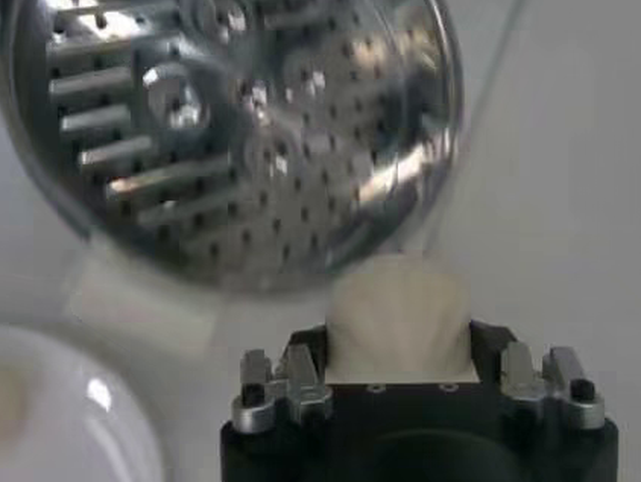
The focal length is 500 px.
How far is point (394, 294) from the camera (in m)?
0.221
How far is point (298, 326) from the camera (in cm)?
53.2
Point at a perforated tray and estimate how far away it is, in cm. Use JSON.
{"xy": [214, 101], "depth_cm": 35.8}
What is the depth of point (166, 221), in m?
0.338
